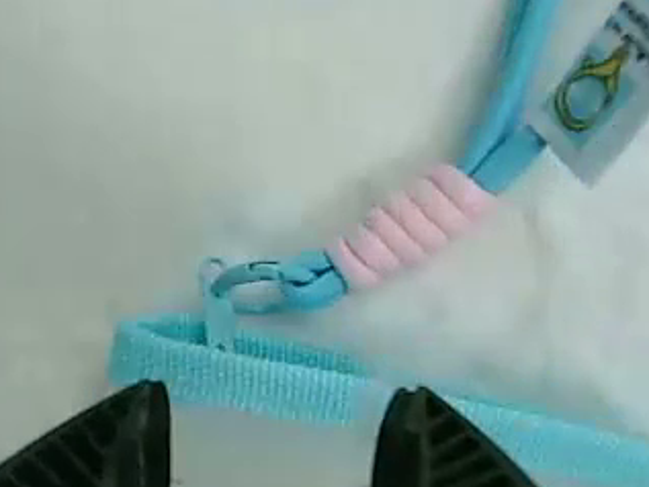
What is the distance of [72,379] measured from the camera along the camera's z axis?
0.689ft

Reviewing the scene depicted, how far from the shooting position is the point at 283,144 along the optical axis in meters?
0.200

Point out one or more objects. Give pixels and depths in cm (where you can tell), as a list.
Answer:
- pink coil [408,222]: 19.4 cm
- small tag [611,84]

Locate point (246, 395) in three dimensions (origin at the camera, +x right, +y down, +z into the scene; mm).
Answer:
(-15, 29, 176)

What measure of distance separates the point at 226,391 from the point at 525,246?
6.7 cm

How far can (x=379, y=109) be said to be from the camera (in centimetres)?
19.6

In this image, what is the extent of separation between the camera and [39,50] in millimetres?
209

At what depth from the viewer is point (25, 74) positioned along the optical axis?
8.26 inches

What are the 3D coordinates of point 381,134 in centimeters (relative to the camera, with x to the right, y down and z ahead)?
(1.2, -2.3, 19.6)

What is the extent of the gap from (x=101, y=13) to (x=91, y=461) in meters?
0.124

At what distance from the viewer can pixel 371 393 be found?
0.182 m

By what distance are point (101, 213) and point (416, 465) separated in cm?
11.5

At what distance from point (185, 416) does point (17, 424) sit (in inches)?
1.68

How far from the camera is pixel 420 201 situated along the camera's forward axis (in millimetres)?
194

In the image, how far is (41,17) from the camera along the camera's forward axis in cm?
20.9
